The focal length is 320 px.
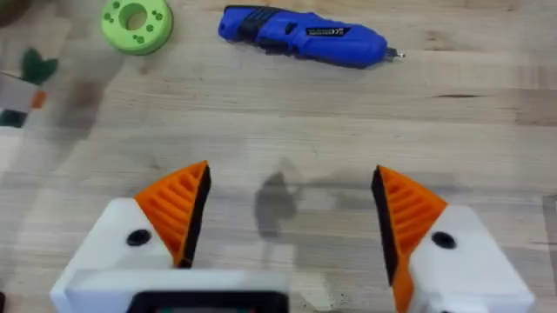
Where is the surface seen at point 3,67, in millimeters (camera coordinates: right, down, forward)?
(-383, -116, 437)

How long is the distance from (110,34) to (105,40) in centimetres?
2.9

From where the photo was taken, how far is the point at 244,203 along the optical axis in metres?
0.397

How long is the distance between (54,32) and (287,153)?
364mm

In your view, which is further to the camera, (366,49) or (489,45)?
(489,45)

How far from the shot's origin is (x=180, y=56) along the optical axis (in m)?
0.423

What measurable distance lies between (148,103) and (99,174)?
11.2 cm

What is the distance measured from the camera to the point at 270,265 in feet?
1.272

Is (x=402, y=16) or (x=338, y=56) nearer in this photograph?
(x=338, y=56)

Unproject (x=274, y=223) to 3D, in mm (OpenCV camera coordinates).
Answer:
(-10, 89, 392)

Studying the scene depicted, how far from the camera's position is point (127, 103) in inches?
16.55

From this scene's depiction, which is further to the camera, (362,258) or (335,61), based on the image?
(335,61)

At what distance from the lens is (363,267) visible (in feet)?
1.246

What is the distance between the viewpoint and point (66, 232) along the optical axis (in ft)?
1.338

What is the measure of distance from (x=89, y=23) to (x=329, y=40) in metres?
0.331

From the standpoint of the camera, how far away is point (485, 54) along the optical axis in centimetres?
39.9

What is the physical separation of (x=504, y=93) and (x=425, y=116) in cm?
10.1

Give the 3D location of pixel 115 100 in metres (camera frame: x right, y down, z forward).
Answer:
(-0.222, -0.068, 0.422)

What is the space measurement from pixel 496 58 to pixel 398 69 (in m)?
0.122

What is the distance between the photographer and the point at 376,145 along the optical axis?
0.394 metres

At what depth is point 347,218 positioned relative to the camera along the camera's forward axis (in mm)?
387
